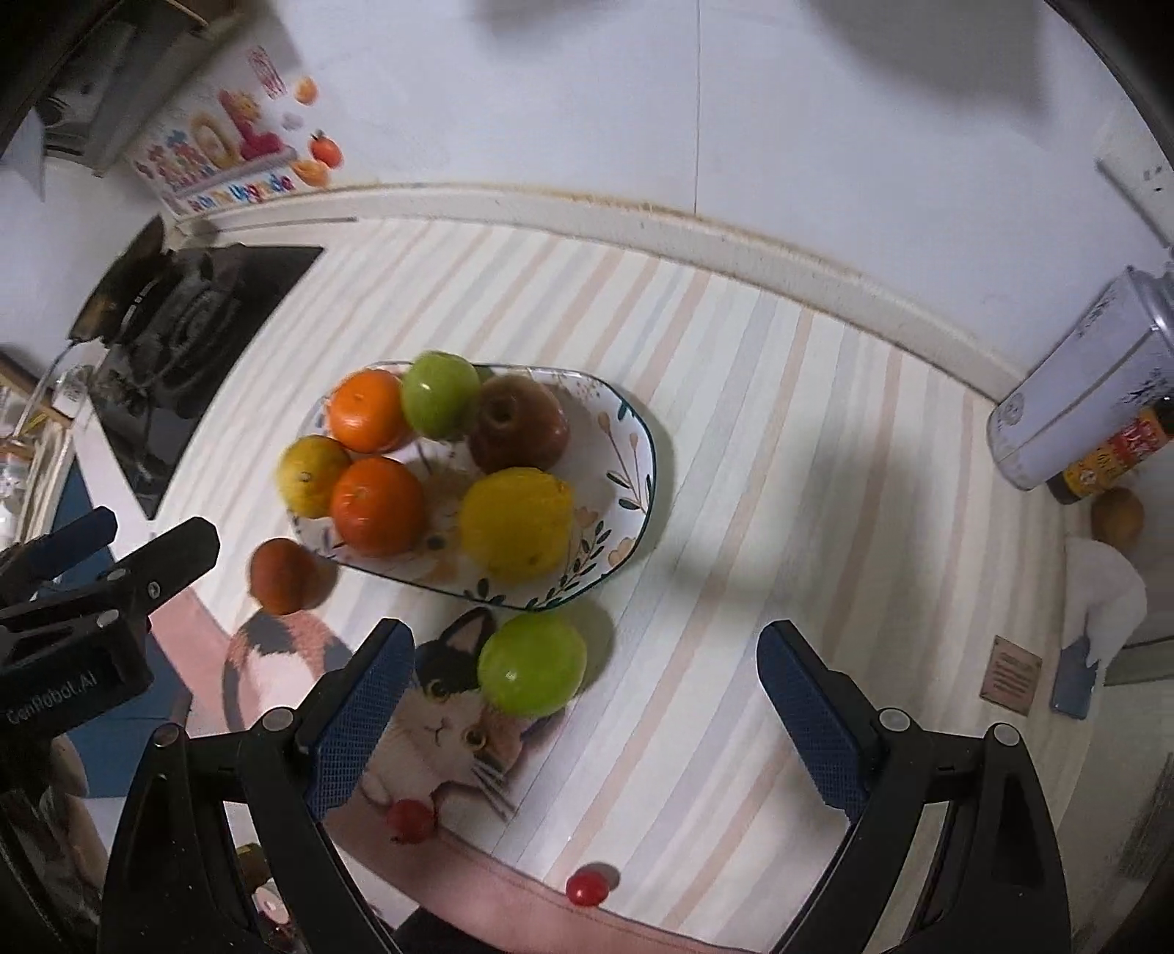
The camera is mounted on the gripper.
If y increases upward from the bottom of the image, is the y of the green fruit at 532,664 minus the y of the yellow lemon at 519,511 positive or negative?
Negative.
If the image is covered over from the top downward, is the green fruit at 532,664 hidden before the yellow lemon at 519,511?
No.
